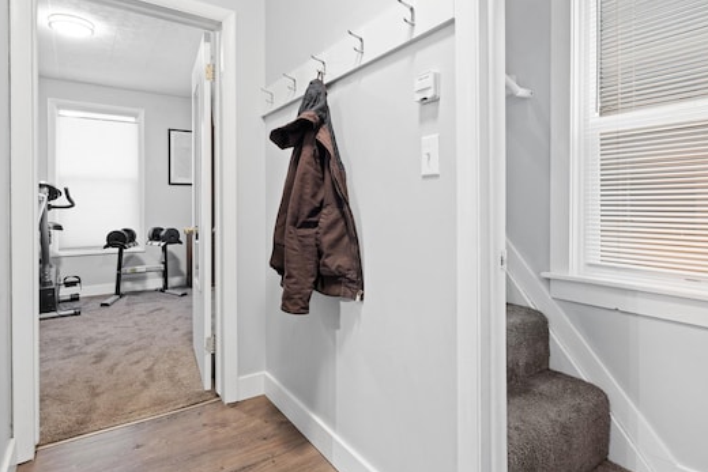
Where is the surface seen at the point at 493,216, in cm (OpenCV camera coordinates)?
(39, -5, 116)

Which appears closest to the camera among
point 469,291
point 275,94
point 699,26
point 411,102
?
point 469,291

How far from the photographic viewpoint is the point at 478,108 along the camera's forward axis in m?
1.12

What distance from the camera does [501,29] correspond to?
1149 millimetres

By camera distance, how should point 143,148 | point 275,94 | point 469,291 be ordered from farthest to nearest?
1. point 143,148
2. point 275,94
3. point 469,291

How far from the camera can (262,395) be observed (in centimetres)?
244

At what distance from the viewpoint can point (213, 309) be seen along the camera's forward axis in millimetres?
2458

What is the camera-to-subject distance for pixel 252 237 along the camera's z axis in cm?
240

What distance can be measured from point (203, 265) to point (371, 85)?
156cm

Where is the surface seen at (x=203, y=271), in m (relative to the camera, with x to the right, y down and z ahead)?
(-0.91, 0.21, 2.53)

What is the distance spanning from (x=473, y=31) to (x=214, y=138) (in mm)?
1718

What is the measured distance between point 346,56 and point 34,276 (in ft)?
5.56

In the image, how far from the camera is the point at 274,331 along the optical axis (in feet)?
7.68

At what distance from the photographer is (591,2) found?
6.22 ft

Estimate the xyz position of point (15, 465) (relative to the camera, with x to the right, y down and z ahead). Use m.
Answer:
(-1.40, 0.95, 1.76)

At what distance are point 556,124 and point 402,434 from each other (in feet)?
5.15

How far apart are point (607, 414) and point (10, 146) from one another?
2783mm

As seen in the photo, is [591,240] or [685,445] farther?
[591,240]

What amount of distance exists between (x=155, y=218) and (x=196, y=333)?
10.8 ft

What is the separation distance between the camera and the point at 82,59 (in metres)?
4.34

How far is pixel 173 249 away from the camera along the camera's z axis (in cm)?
574

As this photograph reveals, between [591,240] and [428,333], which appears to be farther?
[591,240]

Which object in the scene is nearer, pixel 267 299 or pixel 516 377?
pixel 516 377
